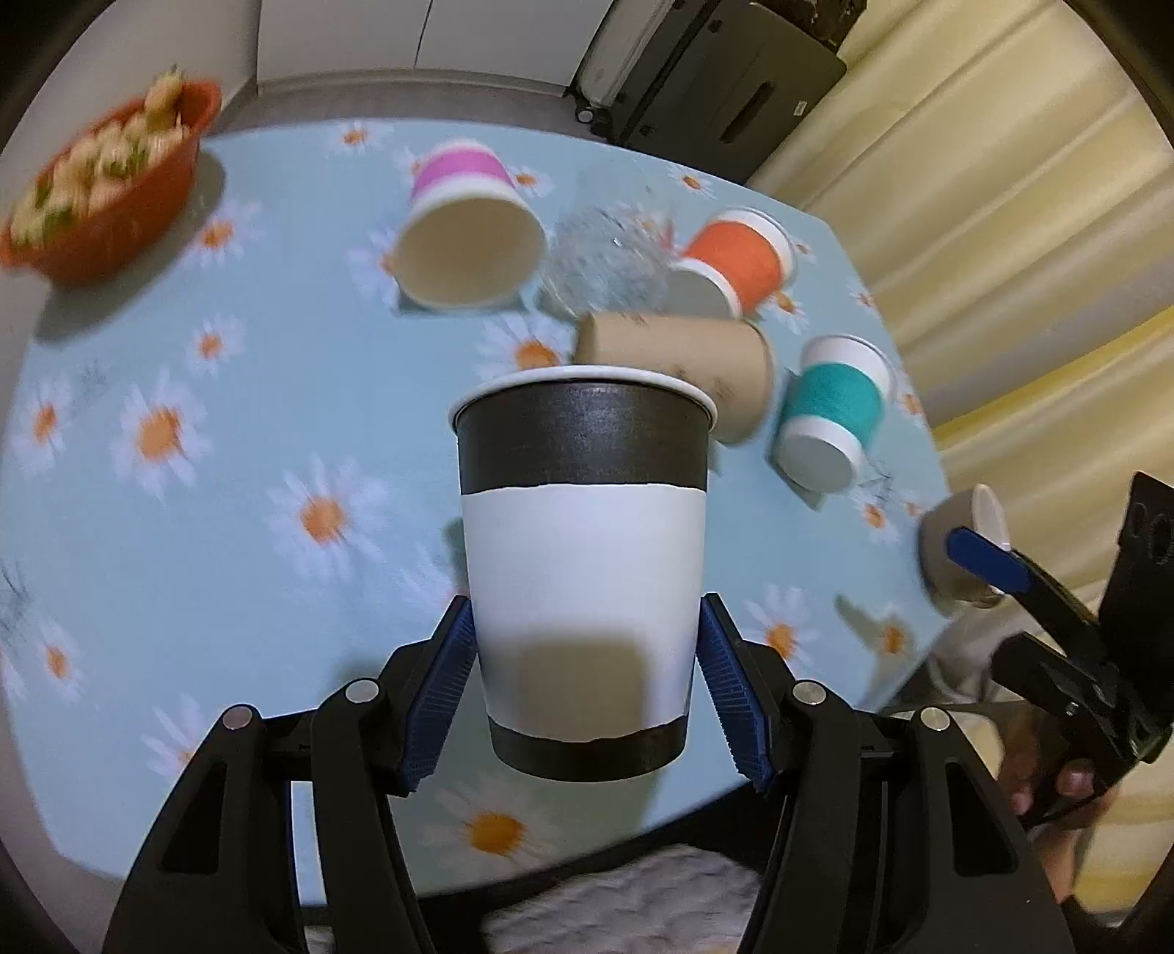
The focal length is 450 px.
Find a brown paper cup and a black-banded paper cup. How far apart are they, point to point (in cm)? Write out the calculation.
Brown paper cup: pixel (723, 356), depth ≈ 20.0 cm
Black-banded paper cup: pixel (580, 461), depth ≈ 9.2 cm
Difference across the image ≈ 8.6 cm
Depth difference = 20.0 − 9.2 = 10.8 cm
Distance = √(difference across the image² + depth difference²) = √(8.6² + 10.8²) = 13.8 cm
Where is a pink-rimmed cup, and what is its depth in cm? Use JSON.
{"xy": [470, 246], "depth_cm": 18.6}
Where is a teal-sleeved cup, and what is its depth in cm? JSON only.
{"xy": [845, 385], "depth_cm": 24.6}
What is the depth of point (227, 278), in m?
0.173
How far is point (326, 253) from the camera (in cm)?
20.1
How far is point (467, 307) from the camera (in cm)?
22.3
